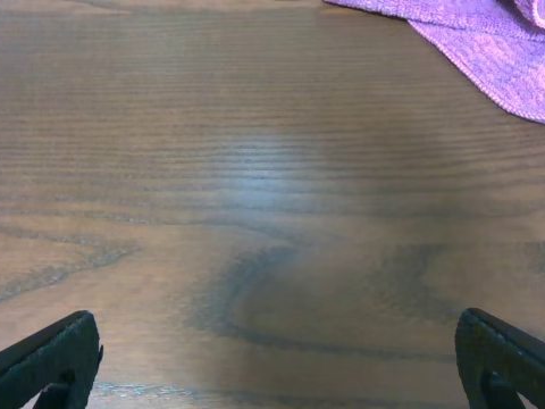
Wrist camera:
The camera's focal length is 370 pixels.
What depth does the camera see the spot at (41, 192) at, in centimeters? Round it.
approx. 20 centimeters

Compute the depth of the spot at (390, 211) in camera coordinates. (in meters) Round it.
approx. 0.20 meters

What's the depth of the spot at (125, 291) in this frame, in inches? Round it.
approx. 7 inches

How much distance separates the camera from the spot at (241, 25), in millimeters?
approx. 259 millimeters

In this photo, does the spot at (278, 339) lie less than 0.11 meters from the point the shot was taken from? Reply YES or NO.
NO

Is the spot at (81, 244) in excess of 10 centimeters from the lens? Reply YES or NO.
YES

